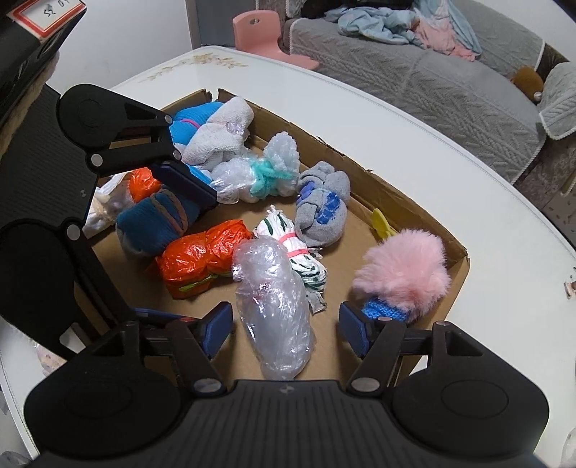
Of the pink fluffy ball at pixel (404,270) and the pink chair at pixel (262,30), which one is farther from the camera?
the pink chair
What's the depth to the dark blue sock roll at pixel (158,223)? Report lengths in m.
roughly 0.167 m
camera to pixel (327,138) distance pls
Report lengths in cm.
roughly 27.5 cm
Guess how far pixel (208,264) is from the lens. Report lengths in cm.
roughly 16.1 cm
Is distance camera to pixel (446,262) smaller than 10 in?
yes
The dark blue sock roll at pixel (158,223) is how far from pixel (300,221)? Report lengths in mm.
roughly 97 mm
